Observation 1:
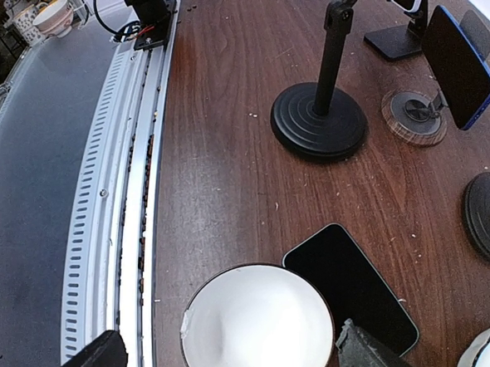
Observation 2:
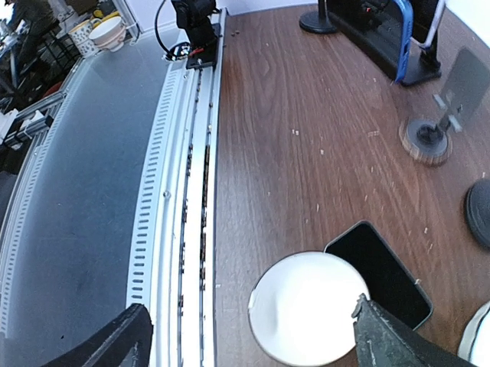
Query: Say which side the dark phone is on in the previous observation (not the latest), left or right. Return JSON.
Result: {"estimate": "right"}
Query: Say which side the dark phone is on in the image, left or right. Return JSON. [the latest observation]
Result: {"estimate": "right"}
